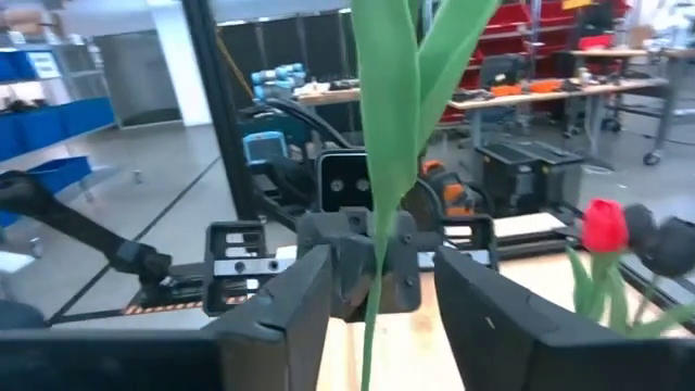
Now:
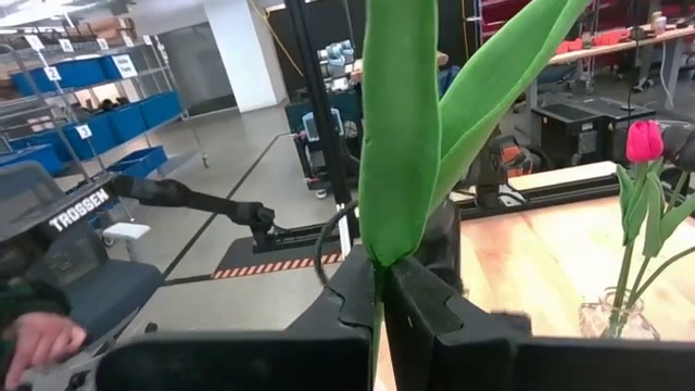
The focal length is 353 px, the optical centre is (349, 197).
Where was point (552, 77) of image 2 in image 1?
[493, 117]
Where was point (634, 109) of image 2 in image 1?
[566, 155]
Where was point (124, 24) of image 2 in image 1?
[48, 19]
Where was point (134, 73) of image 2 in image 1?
[56, 74]
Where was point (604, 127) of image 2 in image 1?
[539, 170]
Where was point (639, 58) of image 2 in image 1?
[568, 107]
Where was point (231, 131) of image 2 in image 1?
[171, 146]
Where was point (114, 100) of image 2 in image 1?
[29, 101]
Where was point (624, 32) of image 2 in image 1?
[556, 82]
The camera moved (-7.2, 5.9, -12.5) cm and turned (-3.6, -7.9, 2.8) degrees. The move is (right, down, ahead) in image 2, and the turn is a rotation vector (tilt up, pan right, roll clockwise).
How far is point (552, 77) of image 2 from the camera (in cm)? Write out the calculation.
In image 1: (493, 117)
Lens distortion: small
With the camera's turn undone = (493, 117) rotated by (3.6, 7.9, -2.8) degrees = (552, 78)
Shift in y = 78 - 77 = 1 px, too small to triangulate
Depth ≈ 343.8 cm
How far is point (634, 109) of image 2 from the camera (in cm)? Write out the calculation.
In image 1: (566, 155)
Lens distortion: small
With the camera's turn undone = (566, 155) rotated by (3.6, 7.9, -2.8) degrees = (640, 114)
Shift in x = 640 - 634 = 6 px, too small to triangulate
Depth ≈ 210.8 cm
